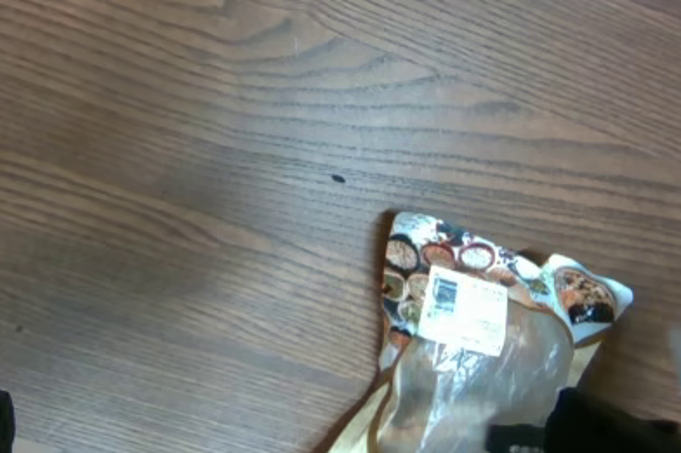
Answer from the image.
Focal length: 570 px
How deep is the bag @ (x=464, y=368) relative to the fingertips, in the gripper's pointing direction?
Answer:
~19.9 cm
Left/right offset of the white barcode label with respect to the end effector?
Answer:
right by 11.7 cm
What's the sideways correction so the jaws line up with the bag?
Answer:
right by 11.7 cm
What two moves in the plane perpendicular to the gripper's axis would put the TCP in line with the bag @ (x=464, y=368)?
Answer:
right by 11.7 cm; down by 16.7 cm
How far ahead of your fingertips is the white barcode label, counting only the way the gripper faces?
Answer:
~21.6 cm
